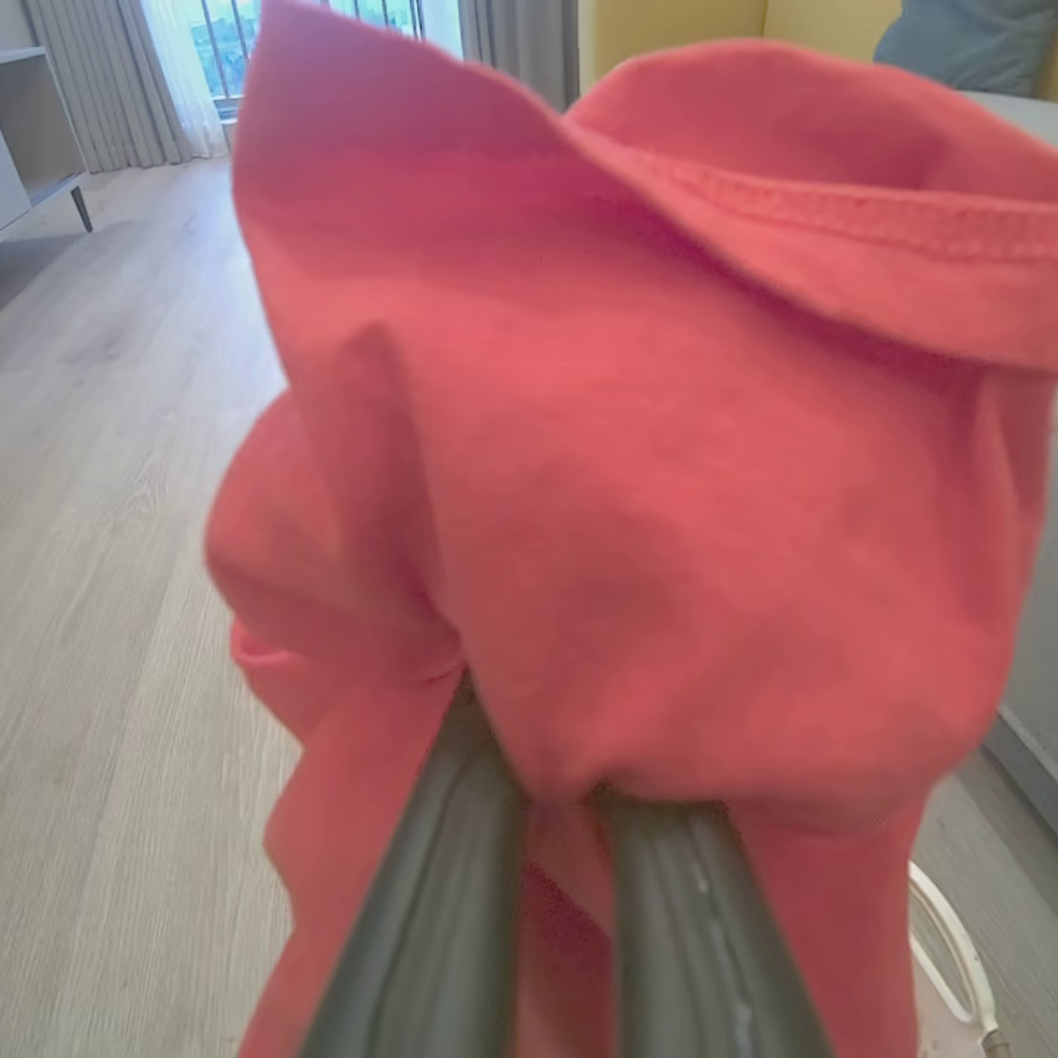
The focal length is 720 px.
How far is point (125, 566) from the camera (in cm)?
89.8
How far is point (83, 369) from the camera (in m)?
1.377
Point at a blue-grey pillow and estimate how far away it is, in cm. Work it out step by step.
Position in the image: (966, 41)
Edge pixels: (877, 48), (1051, 48)
Size in the image = 1051 - 877 = 174 px
Real size ≈ 38.5 cm
Distance = focal length · real size / size in the image = 720 · 38.5 / 174 = 159.3 cm
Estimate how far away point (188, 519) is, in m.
0.975
